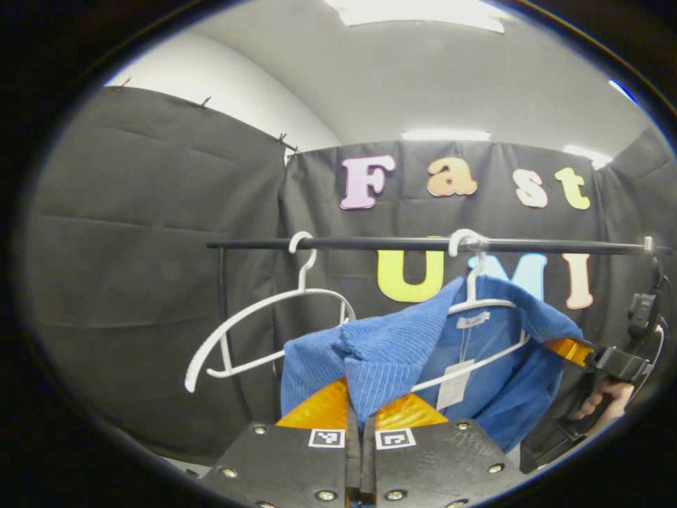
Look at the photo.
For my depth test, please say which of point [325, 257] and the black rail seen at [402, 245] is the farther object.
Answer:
point [325, 257]
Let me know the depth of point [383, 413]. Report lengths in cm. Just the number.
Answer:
8
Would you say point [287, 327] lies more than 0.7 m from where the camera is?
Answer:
Yes.
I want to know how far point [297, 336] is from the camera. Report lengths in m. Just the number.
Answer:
0.99
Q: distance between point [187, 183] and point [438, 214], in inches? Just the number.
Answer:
45
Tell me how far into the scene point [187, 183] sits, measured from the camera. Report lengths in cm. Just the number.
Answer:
78
